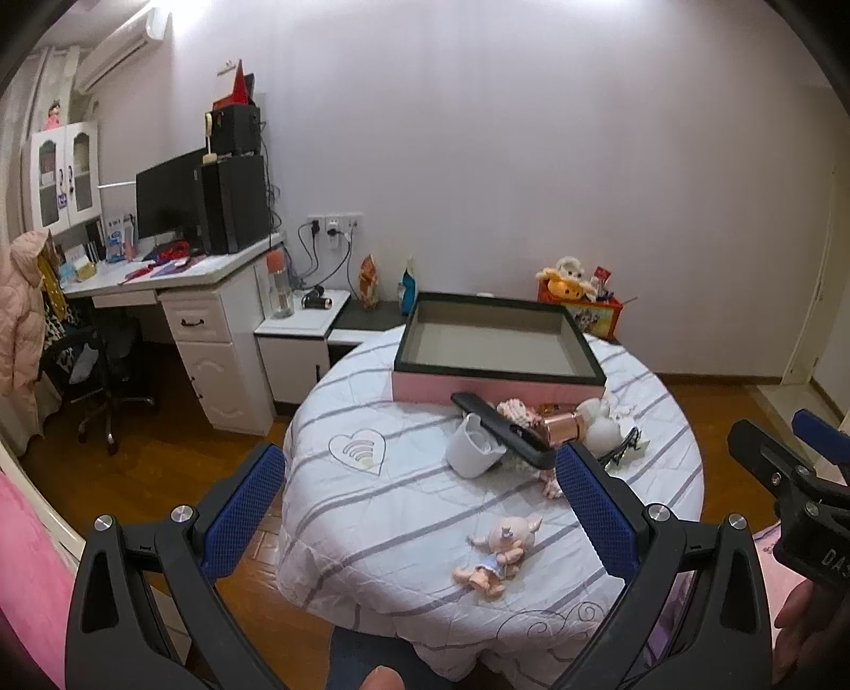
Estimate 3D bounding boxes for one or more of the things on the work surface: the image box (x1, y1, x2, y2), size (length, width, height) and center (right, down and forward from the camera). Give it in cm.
1. pig doll figurine: [452, 517, 542, 598]; [7.2, 5.1, 5.1]; [6.0, 17.1, 22.6] cm
2. white plastic cup: [444, 413, 506, 479]; [5.2, 4.6, 4.6]; [5.3, 11.2, 32.7] cm

